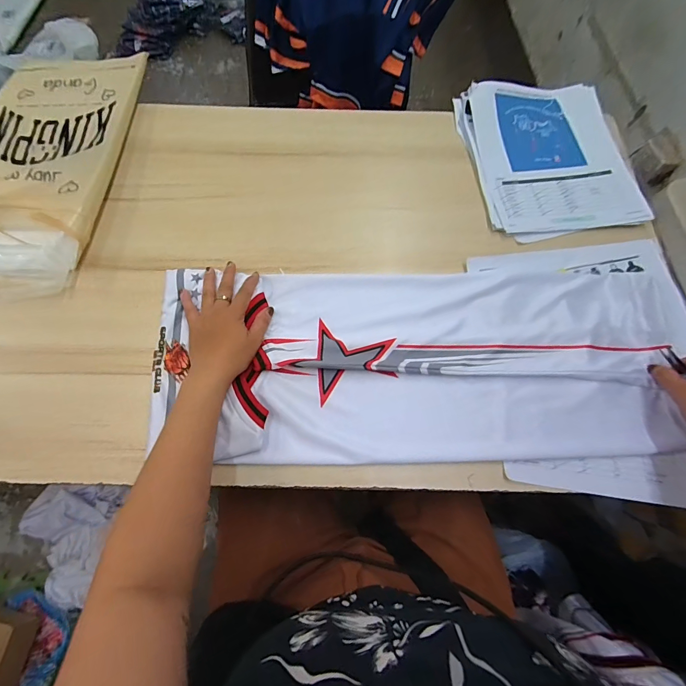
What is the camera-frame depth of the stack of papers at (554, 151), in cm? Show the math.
Edges: (454, 100), (653, 218)
Real size across the line of sight: about 36.2 cm
Size in pixels = sqrt((653 - 454)^2 + (218 - 100)^2) = 231 px
Focal length: about 360 px
Distance from the camera = focal length * real size / size in pixels = 360 * 36.2 / 231 = 56.4 cm
